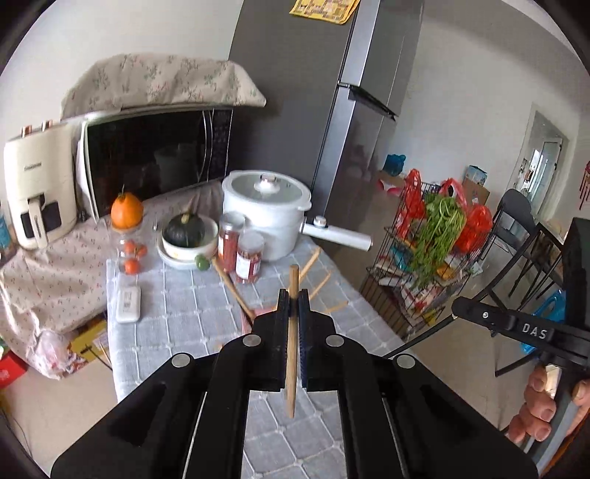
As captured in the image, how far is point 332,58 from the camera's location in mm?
534

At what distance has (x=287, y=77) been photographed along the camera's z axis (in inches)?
25.22

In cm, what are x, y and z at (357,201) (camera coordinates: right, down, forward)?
(32.9, -20.4, 114.7)

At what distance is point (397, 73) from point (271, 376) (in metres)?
1.19

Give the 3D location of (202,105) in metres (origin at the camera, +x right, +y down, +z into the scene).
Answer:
(-0.255, -0.375, 0.510)

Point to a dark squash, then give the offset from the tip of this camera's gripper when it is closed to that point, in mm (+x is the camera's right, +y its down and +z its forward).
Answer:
(186, 236), offset (-258, -45, 367)

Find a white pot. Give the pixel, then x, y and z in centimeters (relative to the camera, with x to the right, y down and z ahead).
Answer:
[269,209], at (-5.8, -7.0, 51.0)

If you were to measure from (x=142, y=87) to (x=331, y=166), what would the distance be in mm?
597

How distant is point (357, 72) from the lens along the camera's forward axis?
0.52 metres

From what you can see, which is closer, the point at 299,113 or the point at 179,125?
the point at 179,125

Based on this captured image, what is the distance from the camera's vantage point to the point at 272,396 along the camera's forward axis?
0.33 m

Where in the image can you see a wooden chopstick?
(292, 353)

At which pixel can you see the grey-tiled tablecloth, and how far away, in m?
(177, 320), 0.406 m

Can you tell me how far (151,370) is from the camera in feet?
0.98

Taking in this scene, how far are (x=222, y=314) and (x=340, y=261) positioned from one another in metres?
0.84

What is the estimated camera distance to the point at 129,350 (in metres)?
0.31

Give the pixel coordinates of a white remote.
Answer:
[128,303]

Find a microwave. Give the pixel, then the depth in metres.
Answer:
[154,155], 0.479 metres

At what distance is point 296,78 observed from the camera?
627 mm

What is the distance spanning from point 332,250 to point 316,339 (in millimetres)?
1087

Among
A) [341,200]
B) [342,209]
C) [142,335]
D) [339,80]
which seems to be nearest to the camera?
[142,335]

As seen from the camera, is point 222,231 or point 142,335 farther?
point 222,231

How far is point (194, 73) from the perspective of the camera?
0.41 metres
